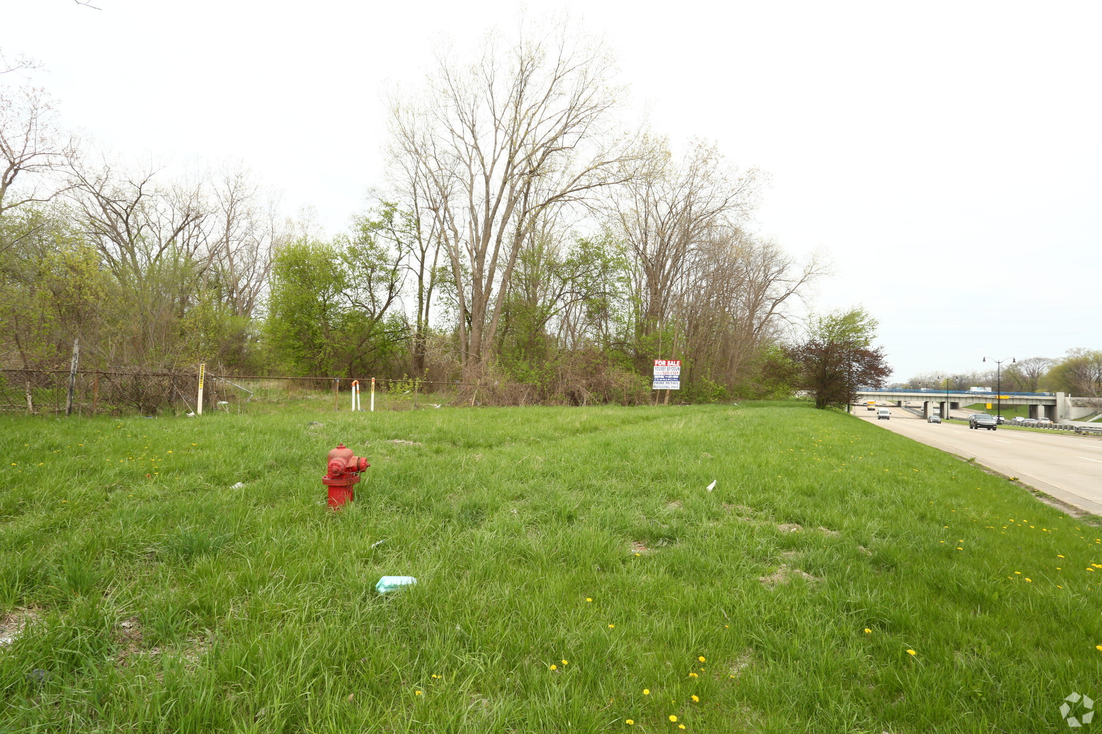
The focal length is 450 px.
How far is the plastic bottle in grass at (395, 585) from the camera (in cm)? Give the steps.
Edge pixels: (375, 587), (415, 578)
Physical size ≈ 26.5 cm
Size in pixels = √((415 - 375)² + (587 - 578)²) = 41 px
Depth = focal length · physical size / size in pixels = 450 · 26.5 / 41 = 290.9 cm
